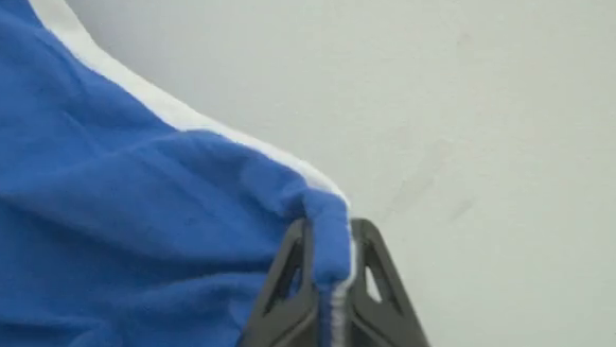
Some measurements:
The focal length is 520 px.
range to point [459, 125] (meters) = 0.17
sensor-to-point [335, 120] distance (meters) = 0.18
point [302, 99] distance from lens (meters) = 0.18
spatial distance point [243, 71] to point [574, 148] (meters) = 0.11
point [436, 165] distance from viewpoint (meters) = 0.17
